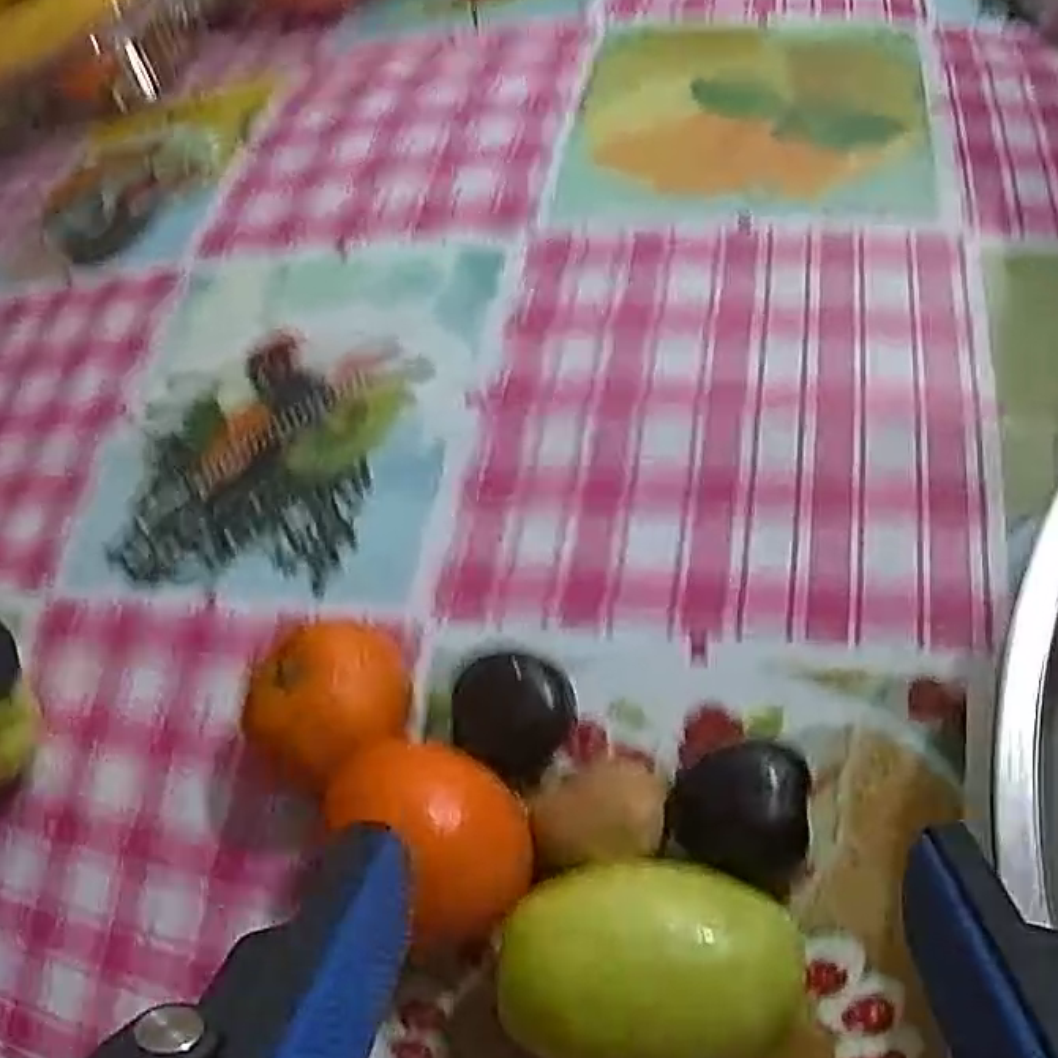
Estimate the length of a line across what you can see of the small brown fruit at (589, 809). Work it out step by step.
Actual span ≈ 2.4 cm
Opposite edges: (530, 819), (663, 798)
Span in pixels = √((663 − 530)² + (819 − 798)²) = 135 px
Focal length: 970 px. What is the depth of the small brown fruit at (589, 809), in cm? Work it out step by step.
Distance = focal length × actual span ÷ span in pixels = 970 × 2.4 ÷ 135 = 17.2 cm
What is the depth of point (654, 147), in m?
0.276
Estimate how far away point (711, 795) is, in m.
0.167
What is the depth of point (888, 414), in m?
0.221
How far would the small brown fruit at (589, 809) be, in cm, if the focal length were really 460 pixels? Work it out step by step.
Distance = focal length × actual span ÷ span in pixels = 460 × 2.4 ÷ 135 = 8.2 cm
